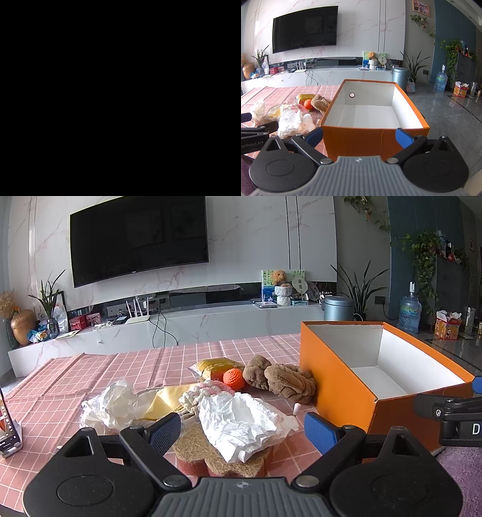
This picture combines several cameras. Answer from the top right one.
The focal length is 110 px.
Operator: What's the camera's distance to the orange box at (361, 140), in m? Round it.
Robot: Somewhere near 0.20 m.
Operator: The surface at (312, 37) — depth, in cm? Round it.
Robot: That's 148 cm.
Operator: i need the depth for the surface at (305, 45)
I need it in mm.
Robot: 1525 mm from the camera.
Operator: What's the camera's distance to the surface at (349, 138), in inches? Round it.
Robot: The depth is 8 in.
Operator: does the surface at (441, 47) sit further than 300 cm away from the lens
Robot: No.
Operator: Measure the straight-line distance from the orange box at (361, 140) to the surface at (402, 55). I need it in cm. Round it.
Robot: ~206 cm
